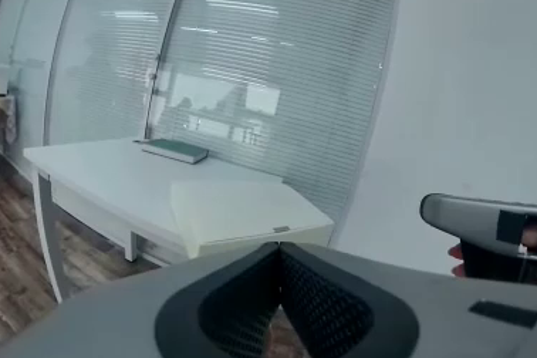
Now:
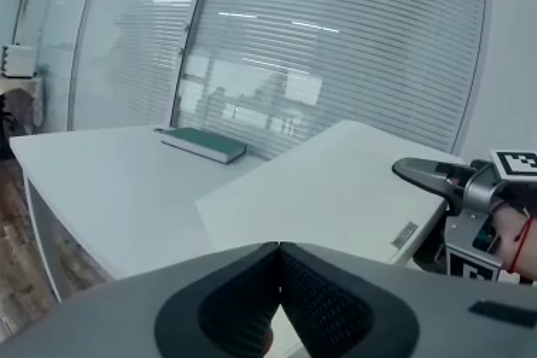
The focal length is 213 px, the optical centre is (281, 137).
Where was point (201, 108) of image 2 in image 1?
[164, 121]
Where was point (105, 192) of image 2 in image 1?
[113, 180]
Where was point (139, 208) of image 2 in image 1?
[139, 188]
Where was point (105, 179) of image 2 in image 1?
[110, 174]
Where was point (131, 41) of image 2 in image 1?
[107, 66]
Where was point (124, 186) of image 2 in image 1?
[124, 177]
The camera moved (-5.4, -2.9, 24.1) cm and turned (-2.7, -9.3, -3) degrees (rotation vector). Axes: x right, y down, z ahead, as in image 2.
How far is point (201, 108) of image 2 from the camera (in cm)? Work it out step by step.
Match in image 1: (164, 121)
Lens distortion: too large to triangulate
Depth by eye ≈ 83.2 cm
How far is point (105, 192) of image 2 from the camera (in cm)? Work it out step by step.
Match in image 1: (113, 180)
Lens distortion: too large to triangulate
Depth by eye ≈ 31.9 cm
